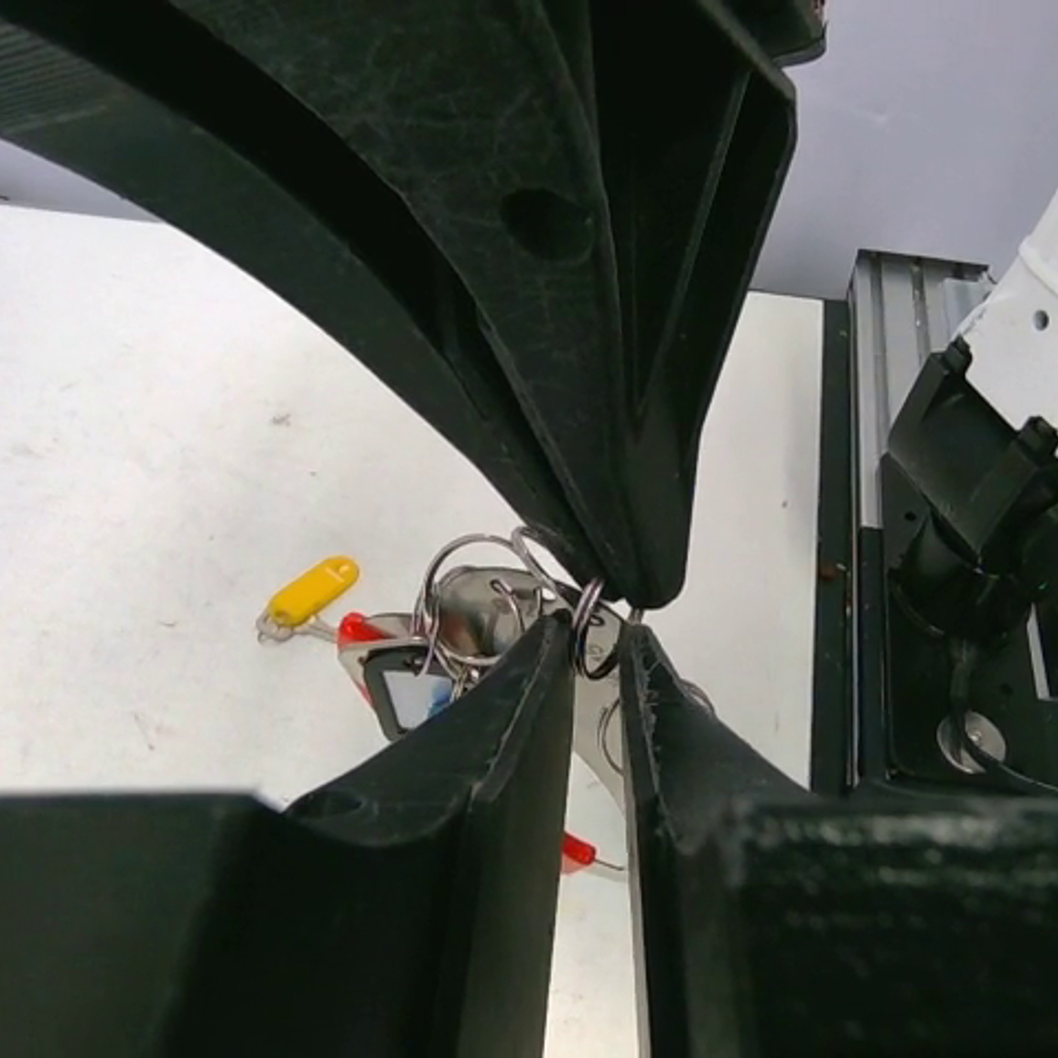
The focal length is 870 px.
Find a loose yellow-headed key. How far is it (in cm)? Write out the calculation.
Location: (314, 591)
Edge pixels: (272, 623), (351, 560)
Size in pixels = √((351 - 272)² + (623 - 560)²) = 101 px
Actual size ≈ 5.0 cm
Distance = focal length × actual size / size in pixels = 870 × 5.0 / 101 = 43.1 cm
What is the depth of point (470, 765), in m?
0.085
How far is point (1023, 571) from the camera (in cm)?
34.4
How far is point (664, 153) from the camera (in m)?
0.106
